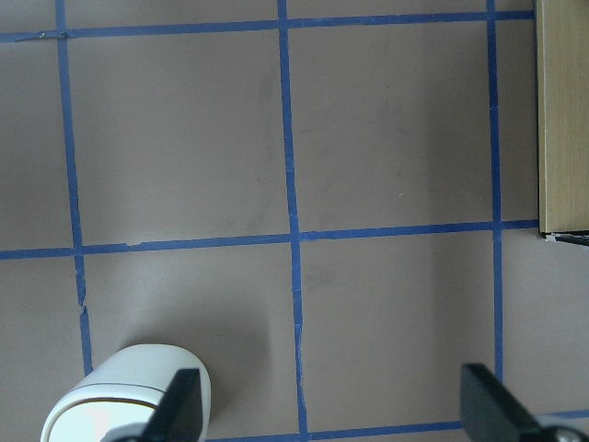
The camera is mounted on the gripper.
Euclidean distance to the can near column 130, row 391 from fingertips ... 10.5 inches
